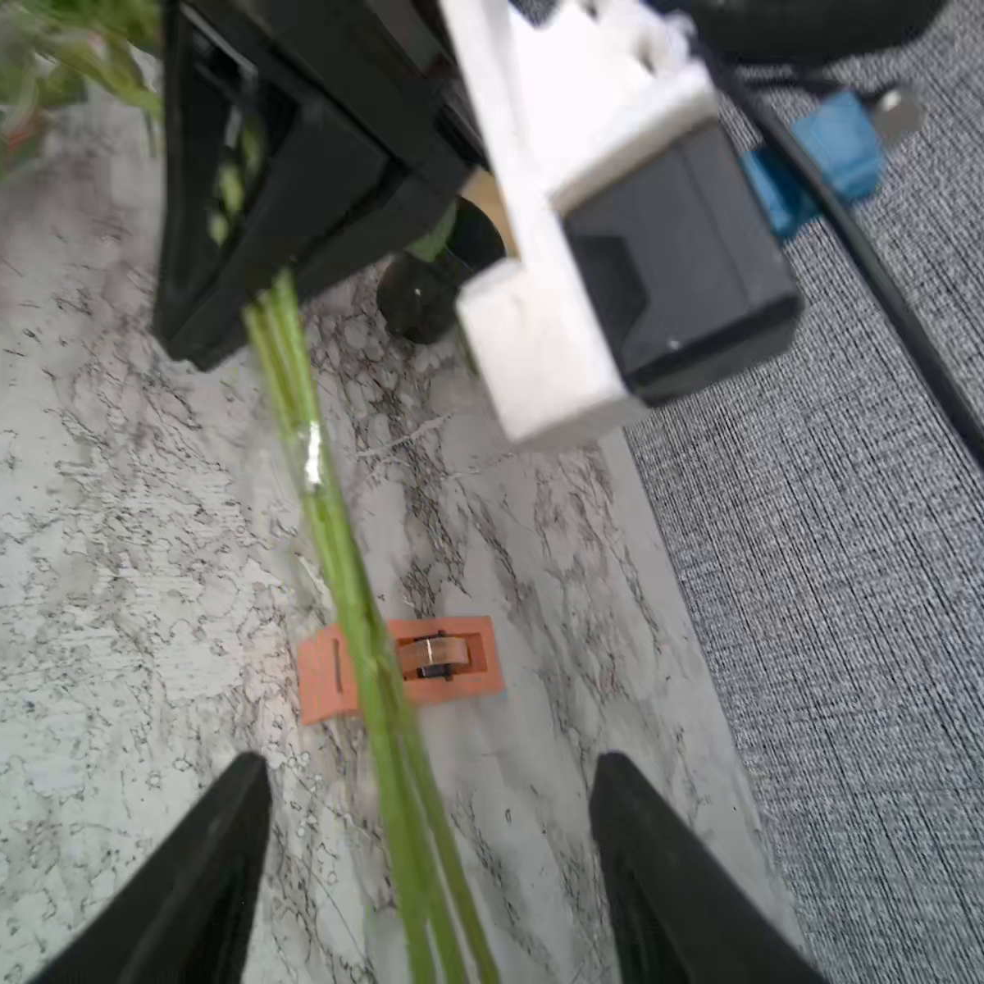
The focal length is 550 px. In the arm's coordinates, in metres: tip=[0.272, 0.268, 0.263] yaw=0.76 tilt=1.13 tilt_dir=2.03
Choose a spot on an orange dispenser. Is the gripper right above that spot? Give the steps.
Orange dispenser: at (447, 650)
Spot straight below the gripper: (168, 836)
Offset right in the image ~ 0.123 m
Offset up in the image ~ 0.092 m
Image right, in the arm's axes = (cos(yaw), sin(yaw)) = (cos(0.76), sin(0.76)) = (0.725, 0.689)
Image up, in the arm's axes = (-sin(yaw), cos(yaw)) = (-0.689, 0.725)
Move = offset right * image right + offset up * image up = 0.123 * (0.725, 0.689) + 0.092 * (-0.689, 0.725) = (0.026, 0.151) m
Target = tip + move = (0.272, 0.268) + (0.026, 0.151) = (0.298, 0.419) m
Distance to move = sqrt(0.026**2 + 0.151**2) = 0.153 m
Lined up (within 0.02 m)? 0.153 >= 0.02, so no
